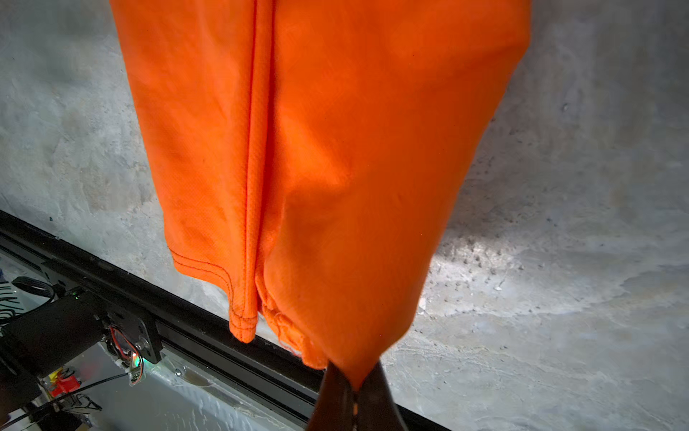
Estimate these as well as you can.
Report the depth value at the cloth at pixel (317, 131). I'd say 10.3 centimetres.
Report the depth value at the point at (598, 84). I'd say 8.3 centimetres.
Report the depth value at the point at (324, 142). I'd say 10.3 centimetres.
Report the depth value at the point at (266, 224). I'd say 12.8 centimetres.
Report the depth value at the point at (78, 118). I'd say 19.6 centimetres.
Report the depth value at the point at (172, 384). I'd say 28.0 centimetres.
